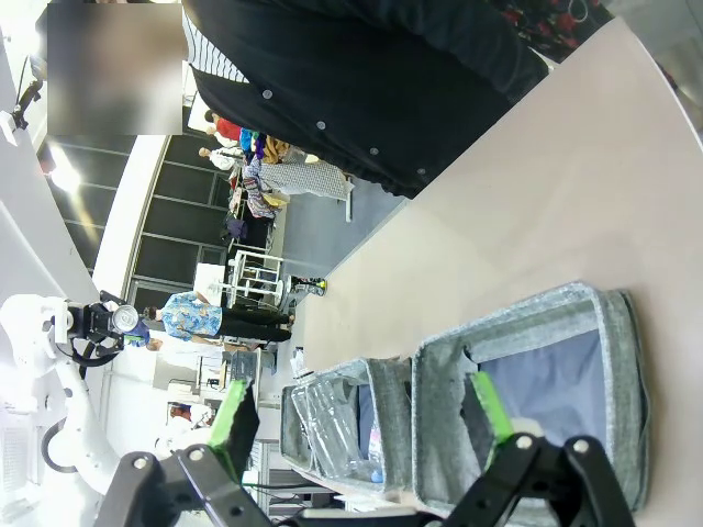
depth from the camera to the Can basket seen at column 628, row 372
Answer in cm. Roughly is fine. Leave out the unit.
26
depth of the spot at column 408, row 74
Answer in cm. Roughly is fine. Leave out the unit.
54
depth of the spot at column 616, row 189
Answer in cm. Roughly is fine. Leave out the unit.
35
